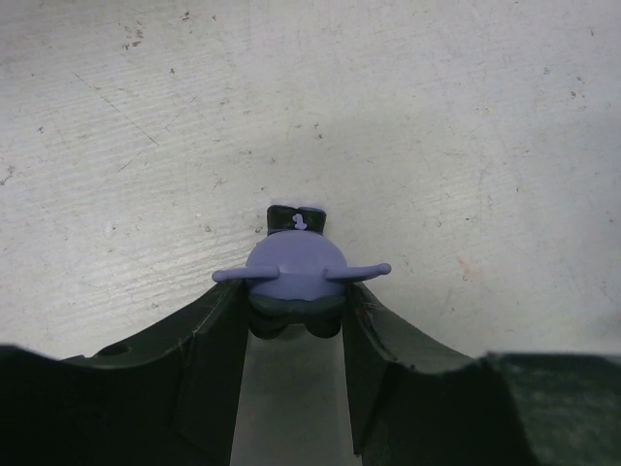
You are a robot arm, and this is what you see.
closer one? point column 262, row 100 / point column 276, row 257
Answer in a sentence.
That's point column 276, row 257.

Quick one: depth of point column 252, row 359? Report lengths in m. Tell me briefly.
0.148 metres.

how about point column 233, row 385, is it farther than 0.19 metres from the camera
No

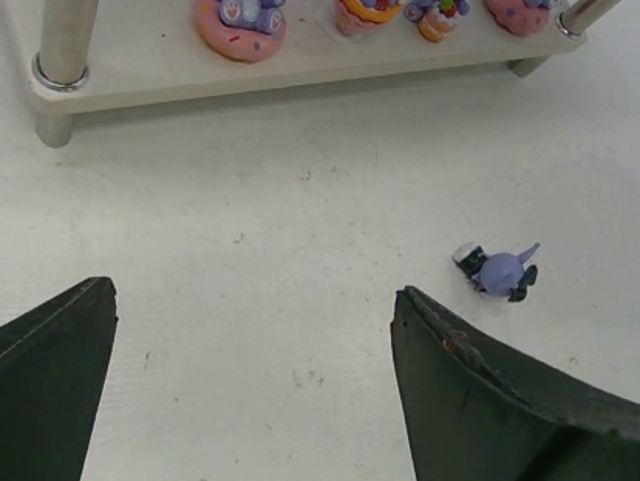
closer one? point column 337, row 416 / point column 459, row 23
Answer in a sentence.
That's point column 337, row 416.

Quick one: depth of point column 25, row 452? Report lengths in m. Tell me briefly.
0.094 metres.

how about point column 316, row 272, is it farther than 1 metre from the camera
No

